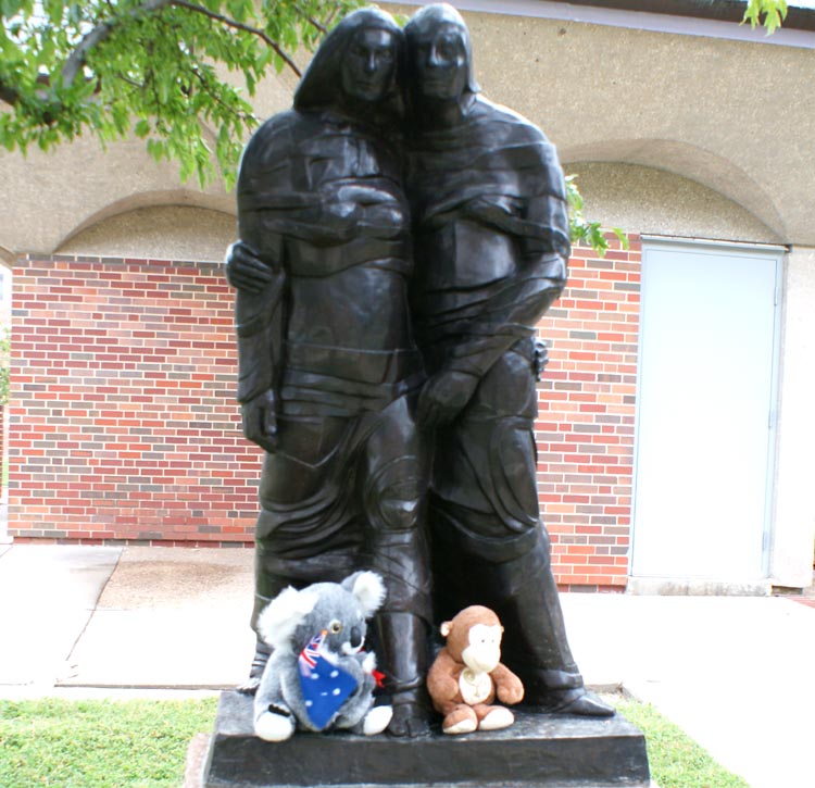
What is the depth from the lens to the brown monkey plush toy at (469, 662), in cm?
219.9
